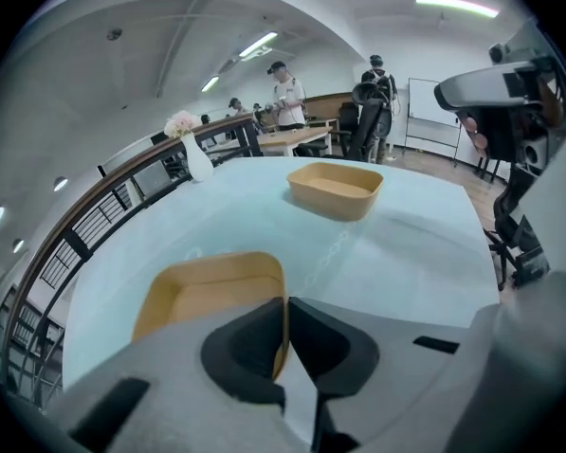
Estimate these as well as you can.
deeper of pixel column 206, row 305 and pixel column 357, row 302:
Pixel column 206, row 305
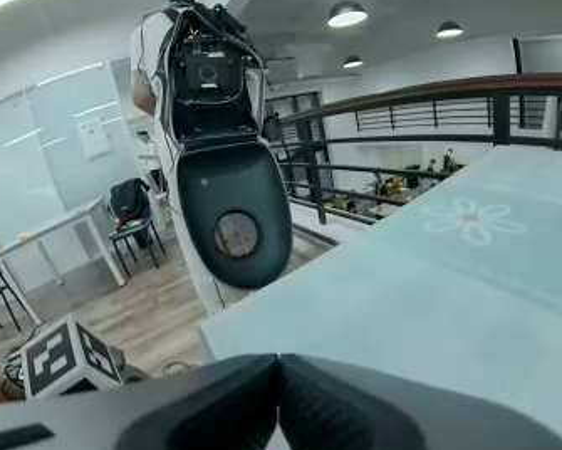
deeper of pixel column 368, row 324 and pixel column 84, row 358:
Pixel column 368, row 324
